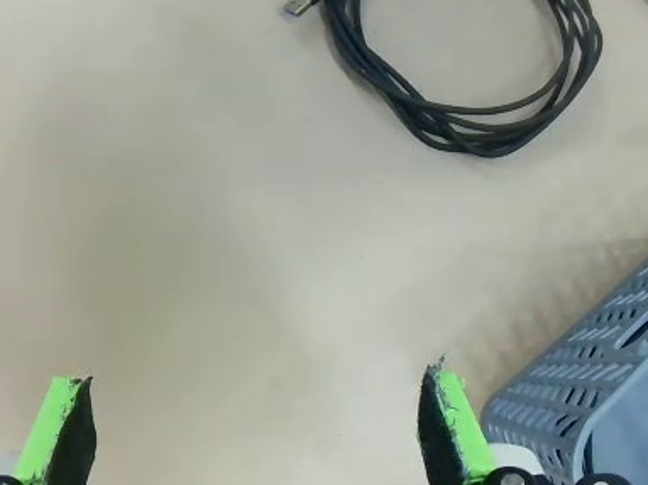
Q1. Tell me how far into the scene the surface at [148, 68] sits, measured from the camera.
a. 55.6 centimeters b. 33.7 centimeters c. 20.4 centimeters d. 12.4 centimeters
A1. b

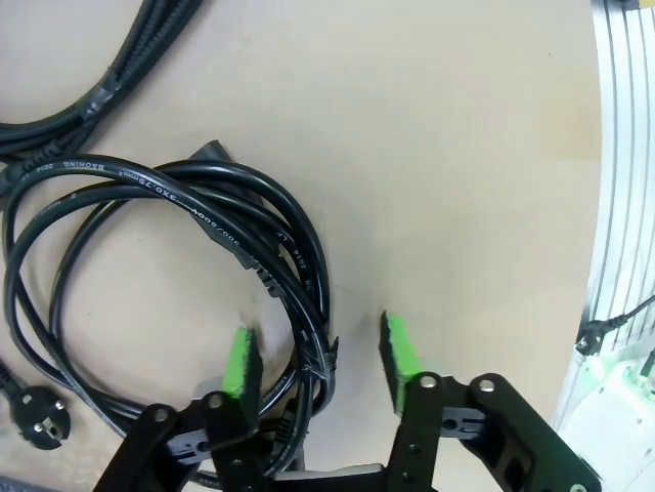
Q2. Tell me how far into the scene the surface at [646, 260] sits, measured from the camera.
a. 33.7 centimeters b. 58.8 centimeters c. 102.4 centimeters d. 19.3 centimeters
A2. a

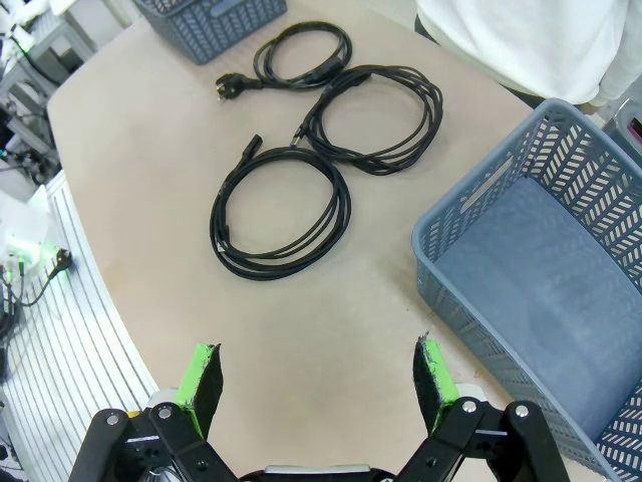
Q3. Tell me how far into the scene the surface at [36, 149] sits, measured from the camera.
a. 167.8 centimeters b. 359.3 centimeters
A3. a

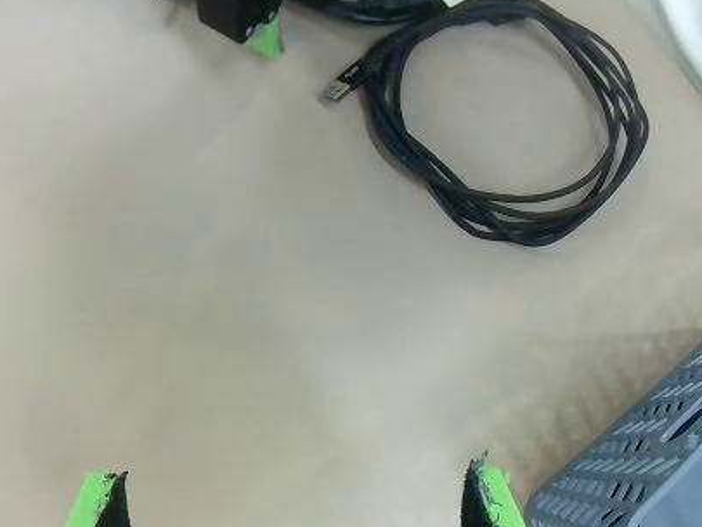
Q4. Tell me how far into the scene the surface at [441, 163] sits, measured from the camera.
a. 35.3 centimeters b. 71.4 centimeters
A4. a

